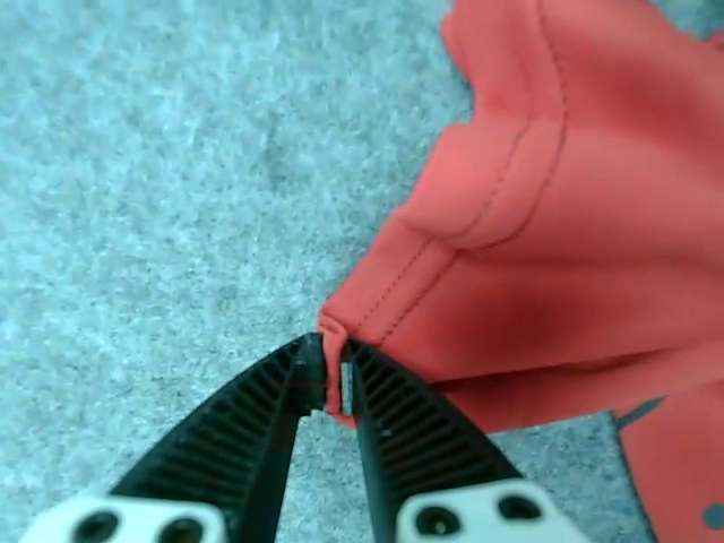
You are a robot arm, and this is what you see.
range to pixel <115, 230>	0.126 m
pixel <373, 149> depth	0.121 m
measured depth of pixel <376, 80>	0.115 m
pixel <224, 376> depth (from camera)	0.142 m
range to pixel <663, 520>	0.163 m
